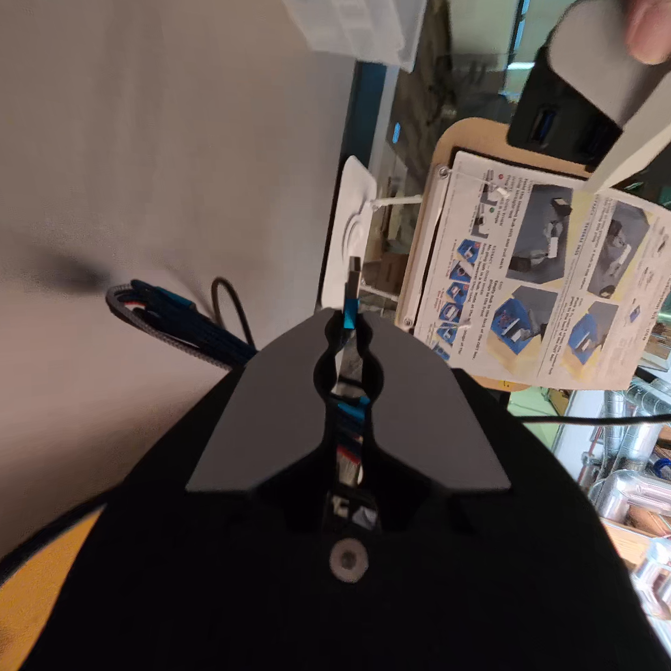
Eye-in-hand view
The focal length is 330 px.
Camera distance of point (289, 412) in centimeters? Reply in plain English.
Answer:
Roughly 8.2 cm.
dist point (344, 29) to point (482, 21) in centimeters? Reply in plain English.
Answer:
The distance is about 490.8 cm.
Of the two, point (304, 297) and the blue USB plug at pixel (351, 297), which one is farther back? Reply in plain English.
Answer:
Point (304, 297) is deeper.
nearer the camera? point (56, 544) or point (344, 29)
Reply in plain English.
Answer:
That would be point (56, 544).
What's the as-the-crow-flies distance from point (56, 544) to the blue USB plug at pixel (351, 297) in centimeters? Reply in plain English.
Answer:
Around 23.8 cm.
Compared with point (304, 120), is point (482, 21) closer to the camera?
Answer:
No
Guess how far point (595, 416) is from the lens. Give it in centimeters. Reply in plain English.
Answer:
About 344.4 cm.
Give an estimate of the distance between point (595, 416) and point (304, 297). Give it in centimeters. Reply in plain English.
Answer:
Straight line: 427.8 cm.
